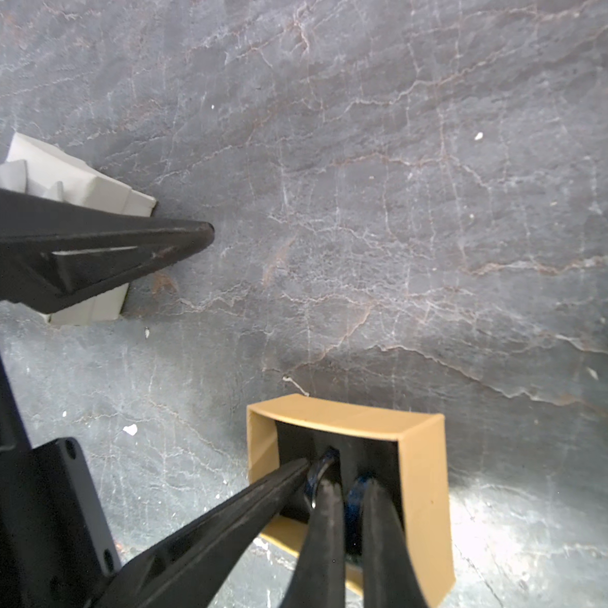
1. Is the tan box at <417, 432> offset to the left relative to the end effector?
No
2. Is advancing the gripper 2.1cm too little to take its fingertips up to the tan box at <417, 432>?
No
